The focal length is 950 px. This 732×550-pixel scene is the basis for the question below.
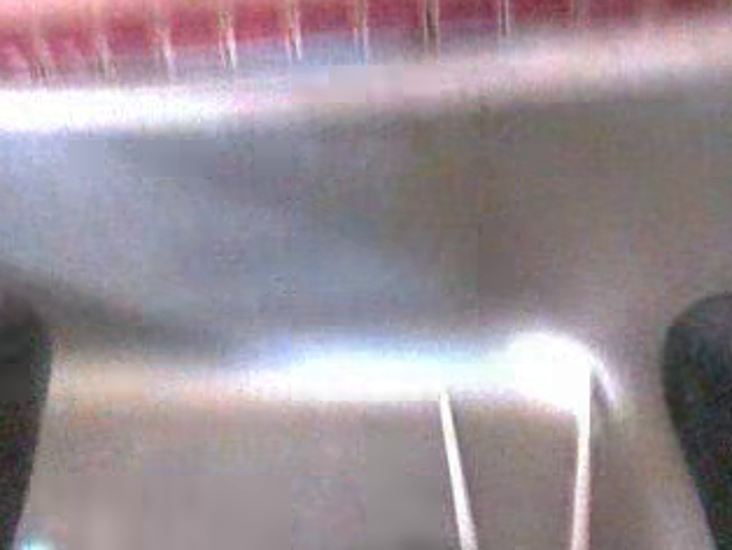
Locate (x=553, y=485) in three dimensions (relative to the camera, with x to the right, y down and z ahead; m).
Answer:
(0.063, 0.072, 0.322)

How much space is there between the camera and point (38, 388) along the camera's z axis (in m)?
0.092

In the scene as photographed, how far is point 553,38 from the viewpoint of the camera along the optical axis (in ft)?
0.823

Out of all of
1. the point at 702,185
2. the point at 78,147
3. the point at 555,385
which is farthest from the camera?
the point at 555,385

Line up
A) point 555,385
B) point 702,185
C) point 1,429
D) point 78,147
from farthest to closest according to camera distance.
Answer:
point 555,385
point 78,147
point 702,185
point 1,429

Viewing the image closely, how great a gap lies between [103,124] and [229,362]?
0.117m

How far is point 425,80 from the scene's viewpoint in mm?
253

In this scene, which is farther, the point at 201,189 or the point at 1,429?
the point at 201,189

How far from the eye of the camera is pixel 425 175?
273 mm

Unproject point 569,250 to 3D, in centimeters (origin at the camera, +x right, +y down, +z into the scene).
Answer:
(5.9, -0.7, 28.0)

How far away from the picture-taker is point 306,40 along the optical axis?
0.882ft

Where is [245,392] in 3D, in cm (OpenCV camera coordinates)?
(-4.7, 4.5, 35.6)

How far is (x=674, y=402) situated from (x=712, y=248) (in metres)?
0.154

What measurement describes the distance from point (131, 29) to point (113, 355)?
0.432ft

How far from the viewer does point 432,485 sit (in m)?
0.337

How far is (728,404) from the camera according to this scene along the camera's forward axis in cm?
9.2

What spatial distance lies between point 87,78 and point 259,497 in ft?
0.535

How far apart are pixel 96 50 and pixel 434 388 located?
0.165m

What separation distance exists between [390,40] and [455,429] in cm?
14.7

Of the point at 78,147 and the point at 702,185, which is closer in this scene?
the point at 702,185

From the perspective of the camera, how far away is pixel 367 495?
33.9 cm

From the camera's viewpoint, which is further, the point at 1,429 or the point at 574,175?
the point at 574,175

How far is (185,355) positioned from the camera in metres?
0.353
